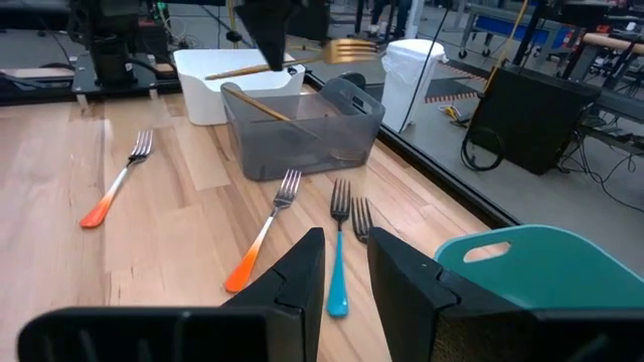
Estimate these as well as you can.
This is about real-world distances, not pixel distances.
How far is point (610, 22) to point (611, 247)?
1.57 meters

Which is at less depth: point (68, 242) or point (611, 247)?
point (68, 242)

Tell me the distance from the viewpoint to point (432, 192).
0.43 meters

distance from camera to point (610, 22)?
2.15 meters

